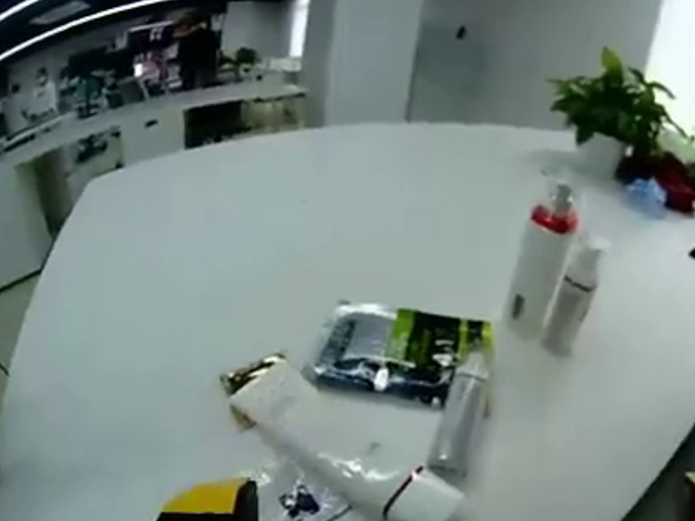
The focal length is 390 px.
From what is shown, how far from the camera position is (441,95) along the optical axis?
3.191 m

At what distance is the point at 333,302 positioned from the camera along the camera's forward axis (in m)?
0.410

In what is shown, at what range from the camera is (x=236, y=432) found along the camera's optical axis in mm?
272

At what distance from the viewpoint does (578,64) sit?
2.012 meters

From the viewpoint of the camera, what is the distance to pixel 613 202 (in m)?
0.740

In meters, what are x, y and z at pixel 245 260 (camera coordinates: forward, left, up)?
(0.490, 0.132, 0.003)

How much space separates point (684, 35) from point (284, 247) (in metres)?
2.454

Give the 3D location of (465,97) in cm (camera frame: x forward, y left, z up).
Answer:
(296.9, -90.1, 140.2)

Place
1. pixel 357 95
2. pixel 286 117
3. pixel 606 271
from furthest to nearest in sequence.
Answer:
1. pixel 286 117
2. pixel 357 95
3. pixel 606 271

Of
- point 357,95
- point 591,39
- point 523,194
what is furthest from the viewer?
point 357,95

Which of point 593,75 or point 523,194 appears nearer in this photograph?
point 523,194

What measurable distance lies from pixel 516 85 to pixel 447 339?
110.33 inches

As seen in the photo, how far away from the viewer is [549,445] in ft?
0.798

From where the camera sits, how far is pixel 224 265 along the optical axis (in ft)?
1.574

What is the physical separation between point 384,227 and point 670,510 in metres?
0.494

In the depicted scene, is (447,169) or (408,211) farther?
(447,169)

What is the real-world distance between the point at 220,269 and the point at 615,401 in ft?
1.517

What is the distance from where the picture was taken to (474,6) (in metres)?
2.620

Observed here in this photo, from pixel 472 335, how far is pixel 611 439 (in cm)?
16.6

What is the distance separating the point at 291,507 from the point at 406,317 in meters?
0.220

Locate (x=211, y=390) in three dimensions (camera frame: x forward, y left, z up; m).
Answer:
(0.309, 0.123, -0.104)

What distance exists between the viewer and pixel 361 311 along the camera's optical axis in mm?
392

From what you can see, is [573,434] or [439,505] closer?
[439,505]
